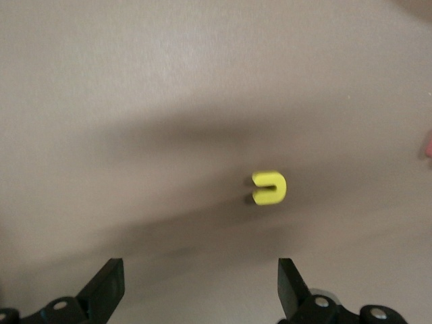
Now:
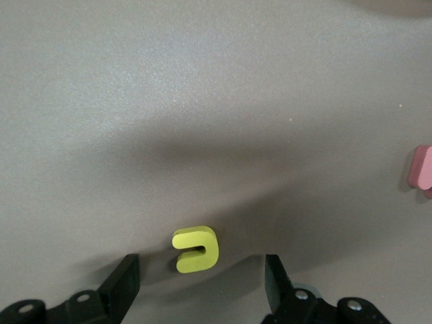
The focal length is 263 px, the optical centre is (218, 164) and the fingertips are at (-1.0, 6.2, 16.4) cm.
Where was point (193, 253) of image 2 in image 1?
[266, 190]
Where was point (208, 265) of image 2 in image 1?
[277, 201]
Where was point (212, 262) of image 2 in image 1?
[280, 199]
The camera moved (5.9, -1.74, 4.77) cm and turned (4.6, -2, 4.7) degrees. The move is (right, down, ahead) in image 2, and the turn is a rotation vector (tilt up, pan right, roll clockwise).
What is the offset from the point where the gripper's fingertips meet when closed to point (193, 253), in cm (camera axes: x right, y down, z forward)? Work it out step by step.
Match in image 1: (266, 190)
Lens distortion: small
Without the rotation = (266, 190) rotated by (-4.6, 2, -4.7) degrees = (279, 207)
Shift in x = 279 - 193 = 86 px
Pixels from centre = 279 - 218 = 61 px
Depth = (focal length * move right - pixels from centre * move ahead) / shift = (263 * 5.9 - 61 * 4.77) / 86 = (1551.7 - 290.97) / 86 = 1260.73 / 86 = 14.7 cm
Right of the camera = (x - centre x) * depth / focal length = (193 - 218) * 14.7 / 263 = -1.4 cm
Down from the camera = (y - centre y) * depth / focal length = (253 - 164) * 14.7 / 263 = 5.0 cm
From the fingertips = (right, down, depth) - fingertips = (-1.4, 5.0, 14.7) - (-1.0, 6.2, 16.4) = (-0.4, -1.2, -1.7) cm
Would closing now pinch that exact spot? maybe
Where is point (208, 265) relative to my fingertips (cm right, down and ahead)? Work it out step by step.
Match in image 1: (277, 201)
Lens distortion: small
Without the rotation = (277, 201) rotated by (-4.6, 2, -4.7) degrees = (291, 218)
Shift in x = 291 - 208 = 83 px
Pixels from centre = 291 - 218 = 73 px
Depth = (focal length * move right - pixels from centre * move ahead) / shift = (263 * 5.9 - 73 * 4.77) / 83 = (1551.7 - 348.21) / 83 = 1203.49 / 83 = 14.5 cm
Right of the camera = (x - centre x) * depth / focal length = (208 - 218) * 14.5 / 263 = -0.6 cm
Down from the camera = (y - centre y) * depth / focal length = (265 - 164) * 14.5 / 263 = 5.6 cm
From the fingertips = (right, down, depth) - fingertips = (-0.6, 5.6, 14.5) - (-1.0, 6.2, 16.4) = (0.4, -0.6, -1.9) cm
Would closing now pinch that exact spot? yes
